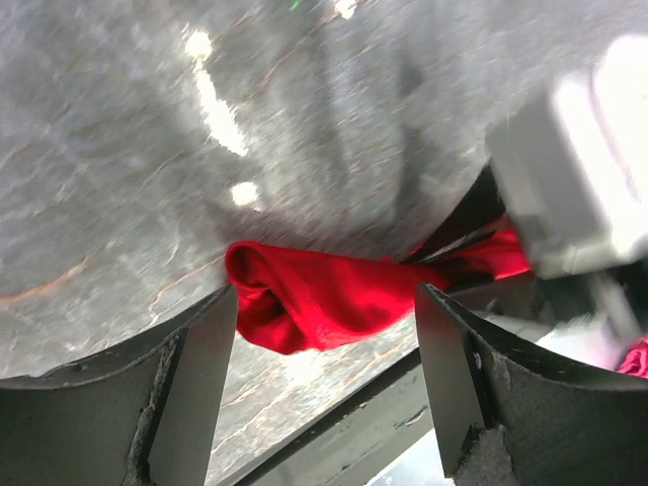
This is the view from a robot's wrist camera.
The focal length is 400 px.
- Identify whichever of point (46, 144) and point (347, 271) lies farther from the camera.
- Looks like point (347, 271).
- Depth estimate for point (480, 122), please.
- Roughly 0.245 m.
- Now find how far point (480, 122) is from point (347, 271).
- It comes to 0.136 m.
- What is the distance between the camera and point (231, 334)?
- Depth: 0.139 m.
